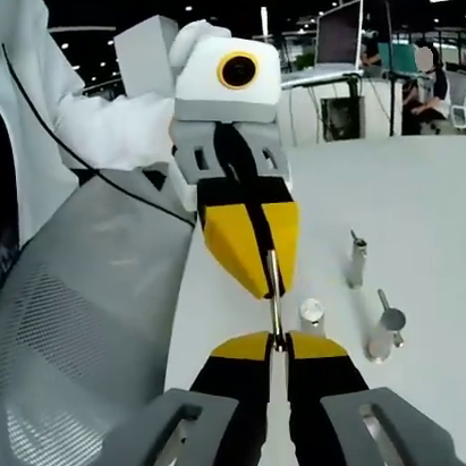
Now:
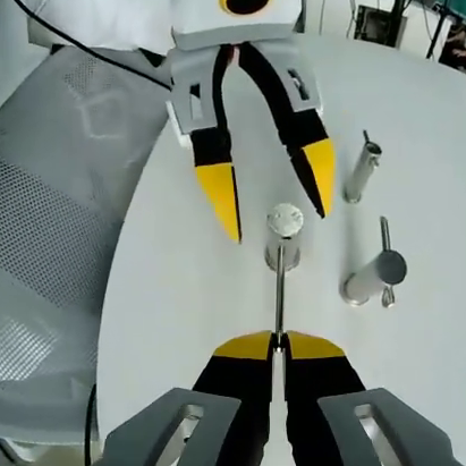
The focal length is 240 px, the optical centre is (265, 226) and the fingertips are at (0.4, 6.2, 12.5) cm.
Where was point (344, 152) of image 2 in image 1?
[340, 251]
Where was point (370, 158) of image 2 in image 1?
[359, 250]
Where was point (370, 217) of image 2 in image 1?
[372, 294]
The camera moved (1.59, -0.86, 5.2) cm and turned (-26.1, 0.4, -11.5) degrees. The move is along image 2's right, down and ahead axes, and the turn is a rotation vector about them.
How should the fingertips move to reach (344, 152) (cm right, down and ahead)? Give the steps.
Match in image 1: (340, 251)
Lens distortion: small
Without the rotation = (340, 251) rotated by (26.1, -0.4, 11.5) degrees = (346, 154)
Disparity in x = 346 − 344 = 2 px, too small to triangulate
Depth ≈ 22.8 cm
Right of the camera ≈ 8.0 cm
Down from the camera ≈ -7.5 cm
From the fingertips = (right, down, depth) − fingertips = (8.0, -7.5, 22.8) − (0.4, 6.2, 12.5) = (7.6, -13.7, 10.3) cm
Between the fingers? no
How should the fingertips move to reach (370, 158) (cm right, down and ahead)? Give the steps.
Match in image 1: (359, 250)
Lens distortion: too large to triangulate
Depth ≈ 15.0 cm
Right of the camera ≈ 7.2 cm
Down from the camera ≈ -4.7 cm
From the fingertips = (right, down, depth) − fingertips = (7.2, -4.7, 15.0) − (0.4, 6.2, 12.5) = (6.8, -10.9, 2.5) cm
Between the fingers? no
